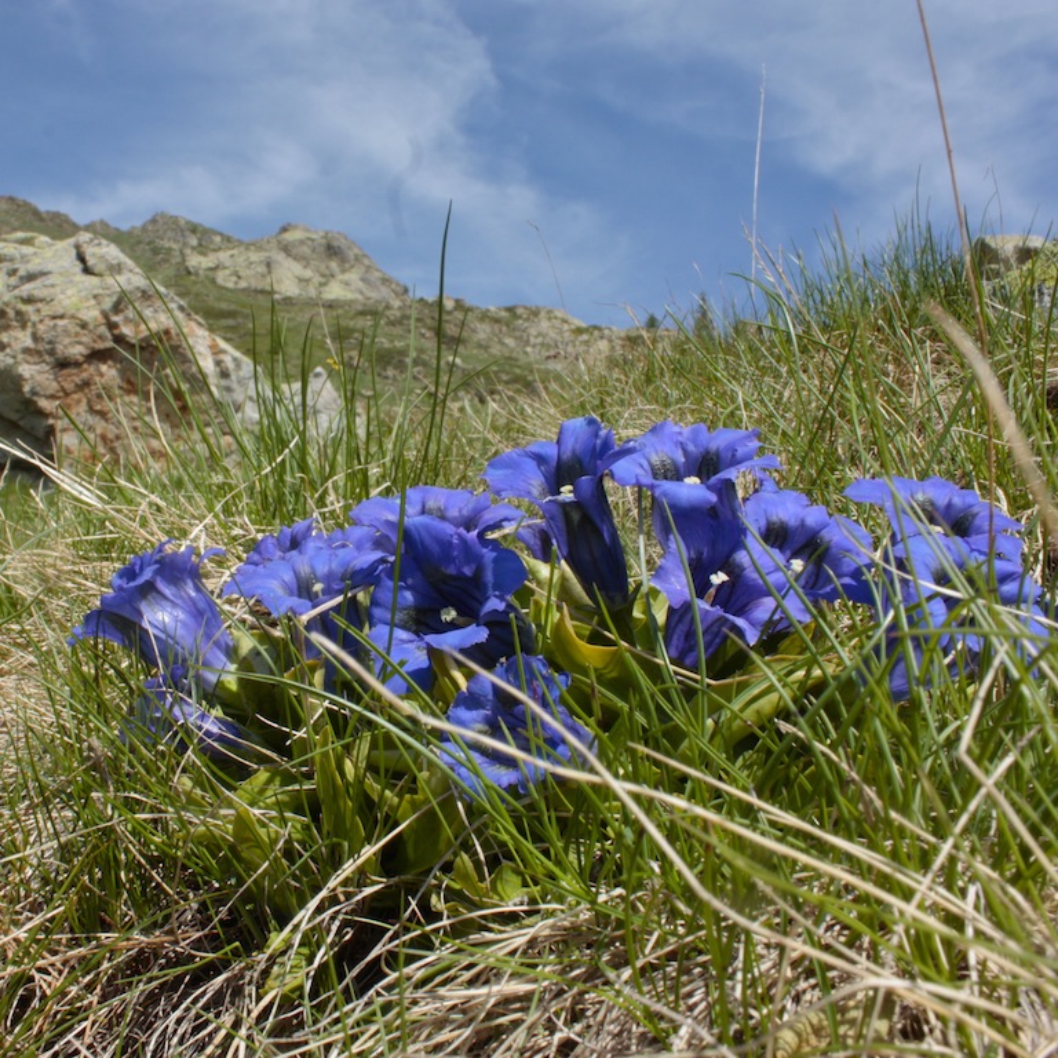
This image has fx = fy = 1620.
how long is the thing, the cluster of blue flowers @ (568, 520)
In meters, please. Just the number.
Answer:
0.240
How far is the cluster of blue flowers @ (568, 520) from me, looking through this camera in meters? Just the number.
Answer:
0.421
